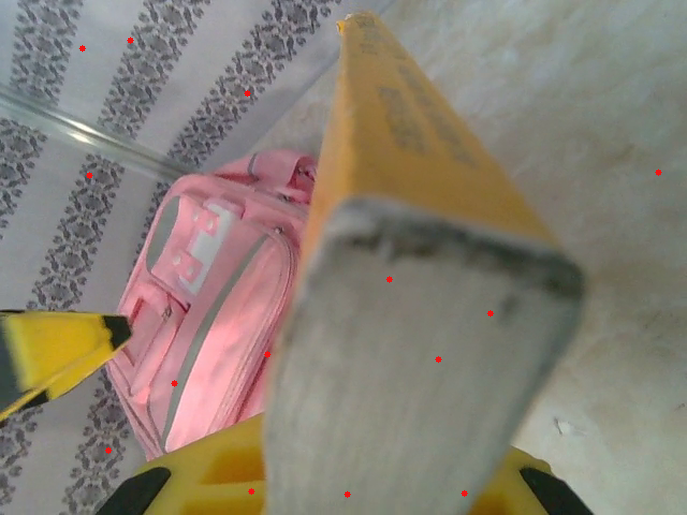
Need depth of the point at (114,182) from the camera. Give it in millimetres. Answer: 818 mm.
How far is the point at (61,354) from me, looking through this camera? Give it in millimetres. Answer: 201 mm.
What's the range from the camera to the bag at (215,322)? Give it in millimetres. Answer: 362 mm.
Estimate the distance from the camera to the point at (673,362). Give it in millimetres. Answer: 189 mm.
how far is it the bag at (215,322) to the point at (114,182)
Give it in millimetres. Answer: 604 mm.
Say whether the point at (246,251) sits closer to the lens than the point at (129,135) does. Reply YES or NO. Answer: YES.
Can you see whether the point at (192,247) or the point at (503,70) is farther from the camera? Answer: The point at (192,247).
